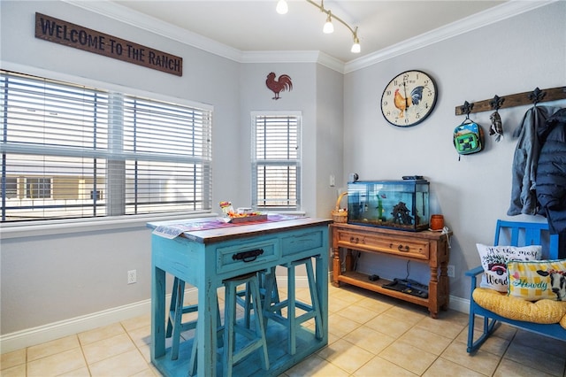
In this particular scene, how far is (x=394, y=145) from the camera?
10.6 ft

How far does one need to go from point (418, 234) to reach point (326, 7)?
2107mm

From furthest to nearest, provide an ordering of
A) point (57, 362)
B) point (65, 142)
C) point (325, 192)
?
point (325, 192) > point (65, 142) > point (57, 362)

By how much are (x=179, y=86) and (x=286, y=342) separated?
244cm

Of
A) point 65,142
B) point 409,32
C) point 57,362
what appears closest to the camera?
point 57,362

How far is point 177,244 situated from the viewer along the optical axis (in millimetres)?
1683

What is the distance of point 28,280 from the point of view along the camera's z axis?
2115mm

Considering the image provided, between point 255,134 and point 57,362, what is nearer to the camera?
point 57,362

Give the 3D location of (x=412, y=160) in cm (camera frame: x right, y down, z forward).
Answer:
(136, -29, 310)

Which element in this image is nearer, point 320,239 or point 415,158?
point 320,239

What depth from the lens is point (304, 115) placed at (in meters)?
3.37

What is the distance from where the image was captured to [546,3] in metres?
2.29

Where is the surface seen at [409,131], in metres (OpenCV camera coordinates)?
(1.34, -0.60, 3.12)

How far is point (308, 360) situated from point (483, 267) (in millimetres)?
1447

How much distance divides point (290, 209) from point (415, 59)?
6.78 feet

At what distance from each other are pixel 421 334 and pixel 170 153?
2.68 m

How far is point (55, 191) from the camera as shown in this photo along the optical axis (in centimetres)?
224

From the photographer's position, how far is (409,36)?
2979 mm

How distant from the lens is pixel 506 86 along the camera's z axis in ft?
8.18

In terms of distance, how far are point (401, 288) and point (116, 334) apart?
8.36 feet

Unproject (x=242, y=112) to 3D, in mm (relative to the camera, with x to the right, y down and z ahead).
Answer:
(-459, -862, 3355)

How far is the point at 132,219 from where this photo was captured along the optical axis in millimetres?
2561
